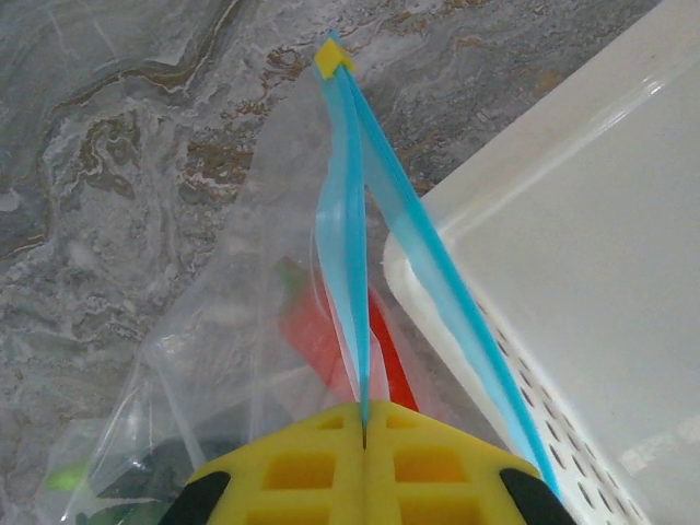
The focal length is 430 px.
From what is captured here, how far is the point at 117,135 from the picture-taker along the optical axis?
0.818ft

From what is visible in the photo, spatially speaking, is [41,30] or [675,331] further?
[41,30]

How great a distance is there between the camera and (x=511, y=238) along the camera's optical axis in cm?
19.1

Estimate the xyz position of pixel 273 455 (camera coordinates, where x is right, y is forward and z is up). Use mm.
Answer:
(-13, 69, -31)

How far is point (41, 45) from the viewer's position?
0.842 ft

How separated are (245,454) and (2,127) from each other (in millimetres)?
317

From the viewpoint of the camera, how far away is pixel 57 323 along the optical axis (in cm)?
28.5

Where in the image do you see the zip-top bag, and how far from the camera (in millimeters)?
(208, 349), 251 millimeters

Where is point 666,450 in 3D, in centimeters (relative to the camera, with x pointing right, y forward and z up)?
(13.5, 18.4, -8.1)

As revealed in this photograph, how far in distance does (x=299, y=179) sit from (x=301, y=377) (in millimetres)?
107

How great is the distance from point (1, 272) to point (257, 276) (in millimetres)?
200

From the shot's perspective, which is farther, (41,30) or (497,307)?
(41,30)

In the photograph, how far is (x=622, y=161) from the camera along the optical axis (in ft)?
0.571

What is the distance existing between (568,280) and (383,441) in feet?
0.480

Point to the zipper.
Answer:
[340, 219]

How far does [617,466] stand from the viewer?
191 mm

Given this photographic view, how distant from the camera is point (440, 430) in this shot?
0.246ft

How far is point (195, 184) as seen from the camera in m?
0.239

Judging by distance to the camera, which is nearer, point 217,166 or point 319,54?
point 319,54
